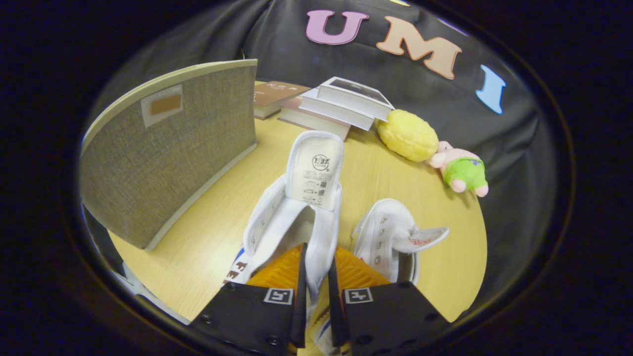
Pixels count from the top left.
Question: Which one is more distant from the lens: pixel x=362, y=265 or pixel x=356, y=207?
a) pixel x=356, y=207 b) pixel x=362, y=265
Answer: a) pixel x=356, y=207

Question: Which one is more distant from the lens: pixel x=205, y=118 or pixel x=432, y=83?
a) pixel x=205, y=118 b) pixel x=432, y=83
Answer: b) pixel x=432, y=83

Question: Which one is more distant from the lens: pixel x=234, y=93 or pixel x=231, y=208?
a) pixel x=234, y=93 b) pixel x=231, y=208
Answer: b) pixel x=231, y=208

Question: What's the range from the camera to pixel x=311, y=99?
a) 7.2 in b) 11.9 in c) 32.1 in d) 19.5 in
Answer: b) 11.9 in

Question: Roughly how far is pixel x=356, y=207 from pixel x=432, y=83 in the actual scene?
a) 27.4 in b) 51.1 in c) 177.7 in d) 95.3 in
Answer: a) 27.4 in

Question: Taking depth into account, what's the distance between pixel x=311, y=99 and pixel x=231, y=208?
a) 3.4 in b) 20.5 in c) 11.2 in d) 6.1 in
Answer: c) 11.2 in

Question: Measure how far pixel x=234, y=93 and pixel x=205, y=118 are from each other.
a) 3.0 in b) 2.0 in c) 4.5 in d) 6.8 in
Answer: b) 2.0 in

